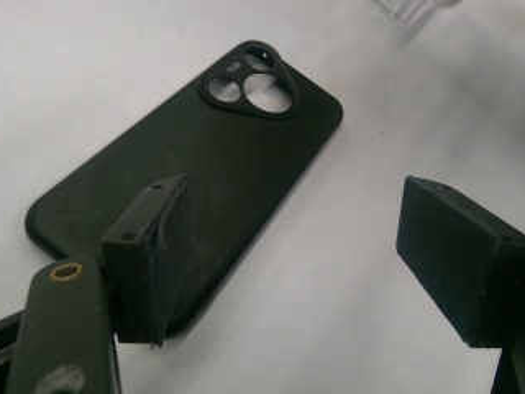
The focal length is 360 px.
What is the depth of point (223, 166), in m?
0.169
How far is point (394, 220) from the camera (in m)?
0.199
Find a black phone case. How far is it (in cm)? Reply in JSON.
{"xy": [243, 150], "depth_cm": 17.7}
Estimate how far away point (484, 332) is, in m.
0.075
